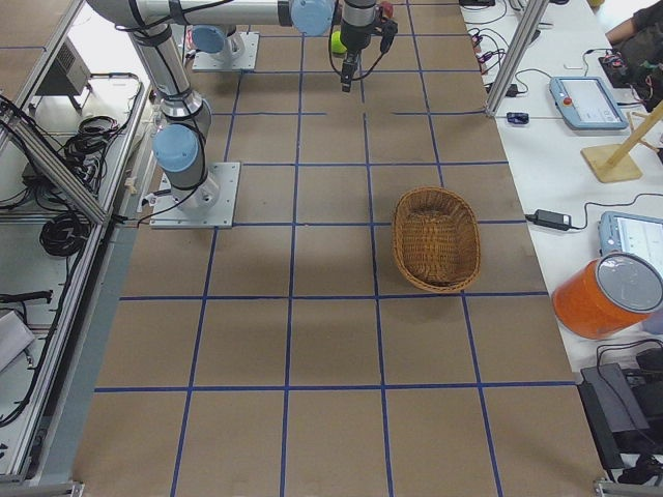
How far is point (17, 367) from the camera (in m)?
1.612
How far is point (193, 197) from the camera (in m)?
1.144
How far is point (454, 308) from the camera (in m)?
1.046
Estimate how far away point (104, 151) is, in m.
2.201
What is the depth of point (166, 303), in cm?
105.6
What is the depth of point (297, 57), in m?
1.586
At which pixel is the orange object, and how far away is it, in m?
(610, 294), 0.919 m
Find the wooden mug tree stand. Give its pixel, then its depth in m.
(611, 164), 1.367 m
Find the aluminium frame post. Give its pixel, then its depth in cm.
(528, 25), 110.8 cm
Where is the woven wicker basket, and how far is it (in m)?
(442, 222), 1.162 m
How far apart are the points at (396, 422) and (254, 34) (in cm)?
160.0
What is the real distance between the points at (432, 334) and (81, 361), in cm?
164.8
